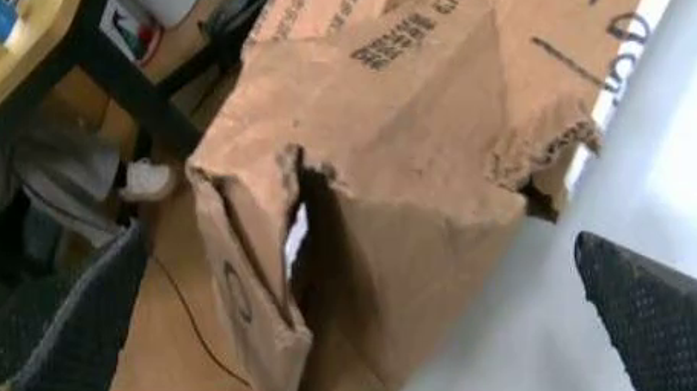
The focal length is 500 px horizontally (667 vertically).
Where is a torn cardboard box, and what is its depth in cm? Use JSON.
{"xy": [434, 126], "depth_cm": 11.9}
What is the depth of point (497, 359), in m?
0.15
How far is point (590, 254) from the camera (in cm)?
11.3
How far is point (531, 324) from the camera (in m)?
0.14
